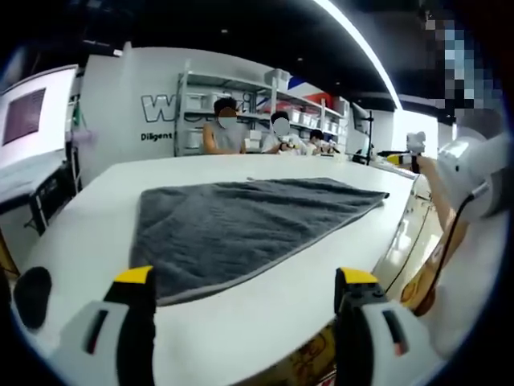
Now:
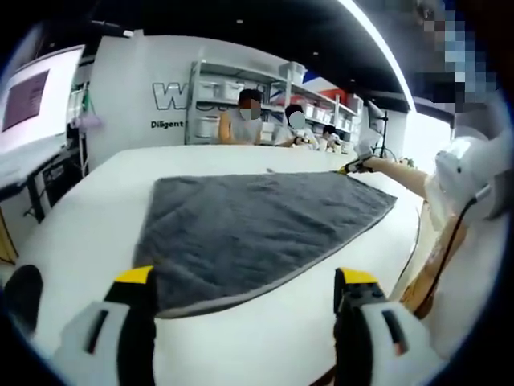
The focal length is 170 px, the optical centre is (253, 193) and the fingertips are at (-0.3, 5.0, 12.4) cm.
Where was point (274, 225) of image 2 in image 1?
[252, 226]
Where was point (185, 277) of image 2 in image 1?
[174, 272]
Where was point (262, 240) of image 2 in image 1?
[240, 239]
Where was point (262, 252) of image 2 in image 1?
[239, 249]
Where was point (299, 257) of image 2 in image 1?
[273, 252]
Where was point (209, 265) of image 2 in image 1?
[194, 261]
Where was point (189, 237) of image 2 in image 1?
[176, 240]
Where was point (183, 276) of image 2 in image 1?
[172, 271]
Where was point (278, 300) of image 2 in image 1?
[254, 287]
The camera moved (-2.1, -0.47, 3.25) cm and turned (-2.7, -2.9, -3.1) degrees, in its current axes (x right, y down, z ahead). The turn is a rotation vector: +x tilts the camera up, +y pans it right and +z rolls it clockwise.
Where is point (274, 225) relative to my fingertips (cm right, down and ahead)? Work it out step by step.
In image 1: (252, 226)
Lens distortion: small
Corrected for the turn = (252, 226) rotated by (2.7, 2.9, 3.1) degrees = (259, 218)
Disparity in x = 259 - 274 = -15 px
Pixels from centre = 259 - 253 = 6 px
Depth = (focal length * move right - pixels from centre * move ahead) / disparity = (170 * (-2.1) - 6 * 3.25) / (-15) = (-357 - 19.5) / (-15) = -376.5 / (-15) = 25.1 cm
Right of the camera = (x - centre x) * depth / focal length = (274 - 253) * 25.1 / 170 = 3.1 cm
Down from the camera = (y - centre y) * depth / focal length = (225 - 193) * 25.1 / 170 = 4.7 cm
Offset = (right, down, depth) - fingertips = (3.1, 4.7, 25.1) - (-0.3, 5.0, 12.4) = (3.4, -0.3, 12.7) cm
Between the fingers? no
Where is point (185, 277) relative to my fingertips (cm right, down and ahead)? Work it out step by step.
In image 1: (174, 272)
Lens distortion: significant, but it mostly cancels in the depth
Corrected for the turn = (174, 272) rotated by (2.7, 2.9, 3.1) degrees = (182, 257)
Disparity in y = 257 - 277 = -20 px
Pixels from centre = 257 - 193 = 64 px
Depth = (focal length * move down - pixels from centre * move ahead) / disparity = (170 * (-0.47) - 64 * 3.25) / (-20) = (-79.9 - 208) / (-20) = -287.9 / (-20) = 14.4 cm
Right of the camera ~ -6.8 cm
Down from the camera ~ 8.3 cm
Offset = (right, down, depth) - fingertips = (-6.8, 8.3, 14.4) - (-0.3, 5.0, 12.4) = (-6.5, 3.3, 2.0) cm
Between the fingers? no
